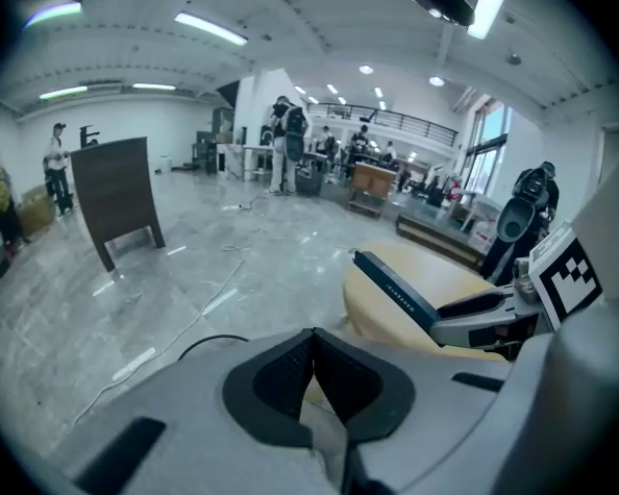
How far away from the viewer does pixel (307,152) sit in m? Approx. 2.48 metres
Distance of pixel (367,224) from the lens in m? Approx. 2.11 metres
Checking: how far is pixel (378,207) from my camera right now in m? Approx. 2.49 metres
